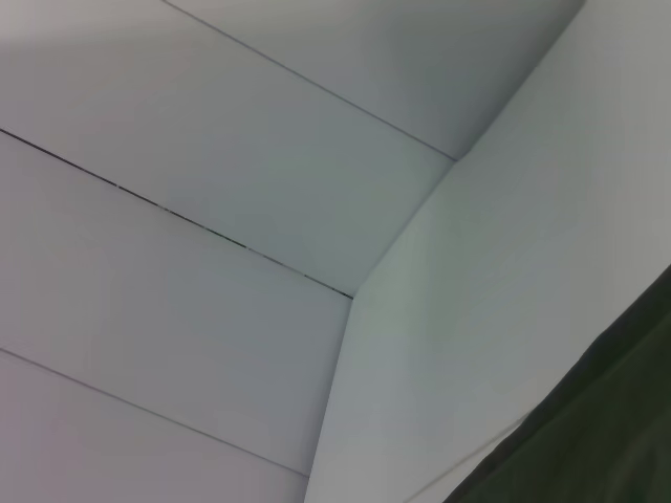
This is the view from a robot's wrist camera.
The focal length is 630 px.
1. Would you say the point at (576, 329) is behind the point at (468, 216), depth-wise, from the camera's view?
no
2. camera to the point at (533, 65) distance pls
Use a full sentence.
The range from the camera to the point at (533, 65) is 93.2 centimetres.
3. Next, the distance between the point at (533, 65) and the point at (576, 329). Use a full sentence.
The 3D distance between the point at (533, 65) and the point at (576, 329) comes to 53.9 centimetres.
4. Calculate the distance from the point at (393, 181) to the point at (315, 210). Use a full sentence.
The Euclidean distance from the point at (393, 181) to the point at (315, 210) measures 15.9 centimetres.
